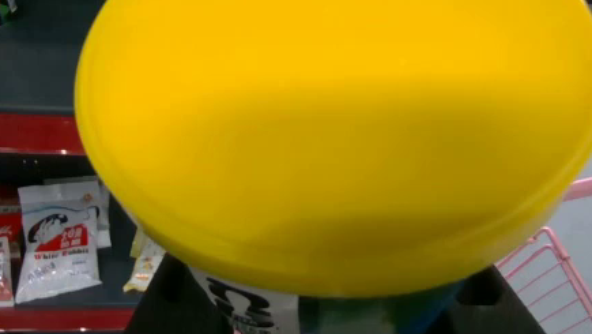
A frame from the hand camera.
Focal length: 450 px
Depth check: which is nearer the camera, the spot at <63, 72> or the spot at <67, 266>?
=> The spot at <63, 72>
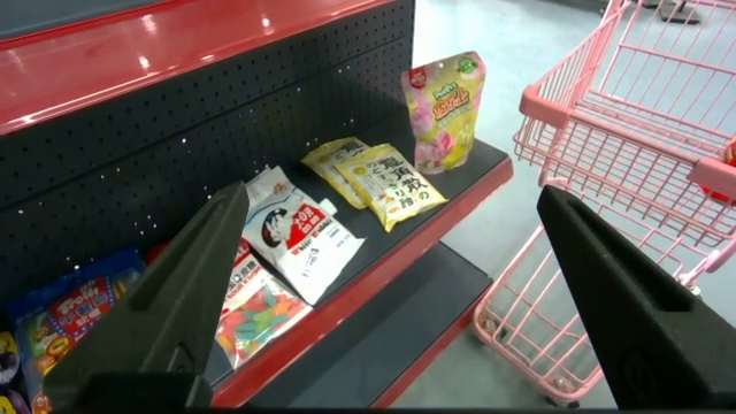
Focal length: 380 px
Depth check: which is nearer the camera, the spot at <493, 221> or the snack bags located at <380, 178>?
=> The snack bags located at <380, 178>
